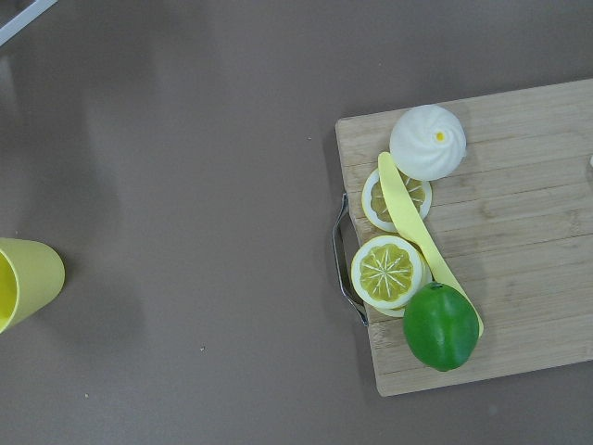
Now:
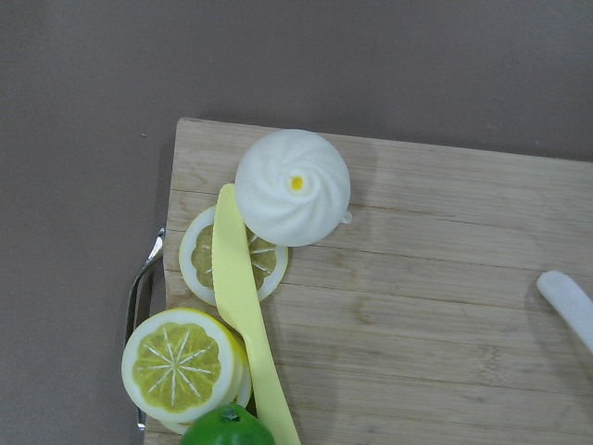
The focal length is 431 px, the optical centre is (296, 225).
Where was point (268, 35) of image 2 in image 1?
[372, 50]
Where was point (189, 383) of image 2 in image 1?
[396, 280]
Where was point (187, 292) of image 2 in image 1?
[373, 229]
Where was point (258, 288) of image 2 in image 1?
[419, 213]
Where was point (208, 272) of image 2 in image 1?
[384, 211]
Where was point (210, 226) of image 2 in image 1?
[377, 182]
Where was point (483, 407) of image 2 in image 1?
[577, 250]
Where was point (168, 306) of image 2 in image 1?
[362, 240]
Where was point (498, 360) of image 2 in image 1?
[579, 218]
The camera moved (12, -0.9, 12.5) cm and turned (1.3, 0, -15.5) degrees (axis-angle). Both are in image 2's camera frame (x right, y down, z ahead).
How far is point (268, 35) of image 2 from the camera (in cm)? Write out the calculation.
Same point in image 1: (372, 50)
Lens distortion: small
With the camera's turn undone = (372, 50) rotated by (-1.3, 0, 15.5) degrees = (414, 88)
Disparity in x = 414 - 268 = 146 px
Pixels from centre = 414 - 296 = 118 px
Depth = (focal length * move right - pixels from centre * move ahead) / disparity = (431 * 12 - 118 * 12.5) / 146 = (5172 - 1475) / 146 = 3697 / 146 = 25.3 cm
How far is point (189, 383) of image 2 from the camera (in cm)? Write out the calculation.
Same point in image 1: (396, 280)
Lens distortion: small
With the camera's turn undone = (396, 280) rotated by (-1.3, 0, 15.5) degrees = (377, 315)
Disparity in x = 377 - 189 = 188 px
Pixels from centre = 377 - 296 = 81 px
Depth = (focal length * move right - pixels from centre * move ahead) / disparity = (431 * 12 - 81 * 12.5) / 188 = (5172 - 1012.5) / 188 = 4159.5 / 188 = 22.1 cm
